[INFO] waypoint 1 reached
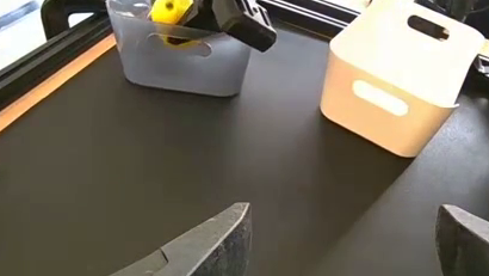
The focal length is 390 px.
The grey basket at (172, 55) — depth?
It's roughly 38.0 centimetres from the lens.
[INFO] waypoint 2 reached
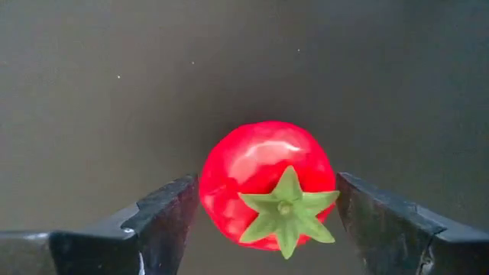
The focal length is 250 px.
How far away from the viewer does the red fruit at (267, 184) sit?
That's 10.2 centimetres.
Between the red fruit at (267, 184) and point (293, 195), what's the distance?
The distance is about 1.2 centimetres.
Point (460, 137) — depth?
18.2 centimetres or so.
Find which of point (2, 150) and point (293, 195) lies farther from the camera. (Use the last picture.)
That's point (2, 150).
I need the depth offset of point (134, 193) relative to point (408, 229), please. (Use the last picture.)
I'd say 8.5 centimetres.
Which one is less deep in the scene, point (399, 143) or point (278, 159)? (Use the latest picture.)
That would be point (278, 159).
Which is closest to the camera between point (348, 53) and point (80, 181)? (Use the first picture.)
Closer: point (80, 181)
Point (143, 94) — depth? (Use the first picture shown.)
41.0 centimetres or so.
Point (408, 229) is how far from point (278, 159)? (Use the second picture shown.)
The distance is about 5.1 centimetres.
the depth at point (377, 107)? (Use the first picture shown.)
Roughly 36.3 centimetres.
